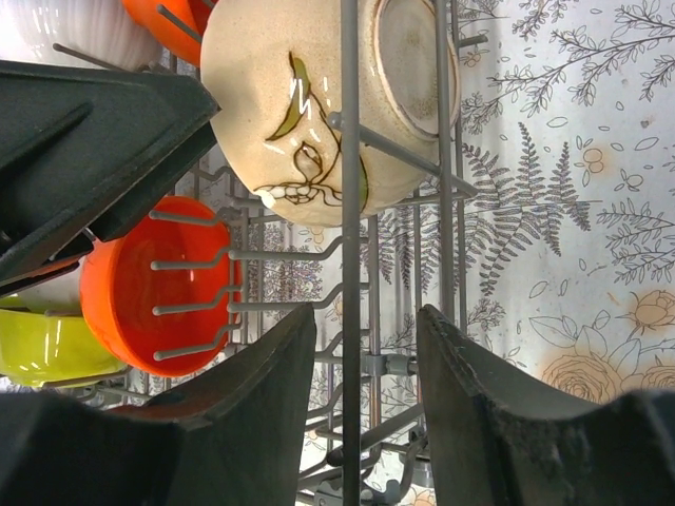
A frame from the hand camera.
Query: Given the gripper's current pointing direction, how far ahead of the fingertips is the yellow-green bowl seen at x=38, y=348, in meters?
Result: 0.058 m.
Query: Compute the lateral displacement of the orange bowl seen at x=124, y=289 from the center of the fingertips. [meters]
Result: 0.130 m left.
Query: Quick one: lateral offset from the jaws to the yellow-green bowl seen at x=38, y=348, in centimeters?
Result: 20.9 cm left.
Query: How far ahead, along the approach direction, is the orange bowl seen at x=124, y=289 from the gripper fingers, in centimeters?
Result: 6.2 cm.
